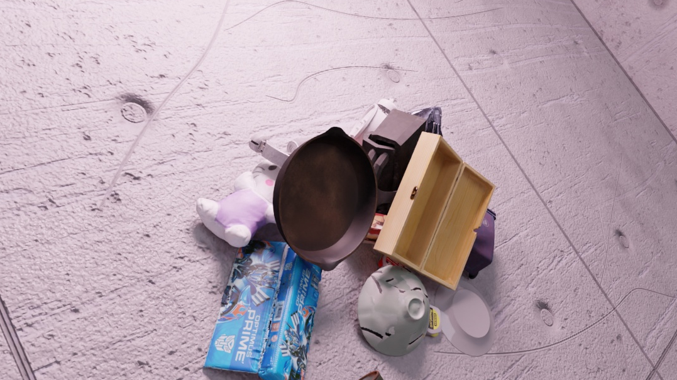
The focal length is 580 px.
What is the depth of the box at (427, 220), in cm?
116.6
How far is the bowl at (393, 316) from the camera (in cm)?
108.2
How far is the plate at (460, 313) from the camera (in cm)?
124.6
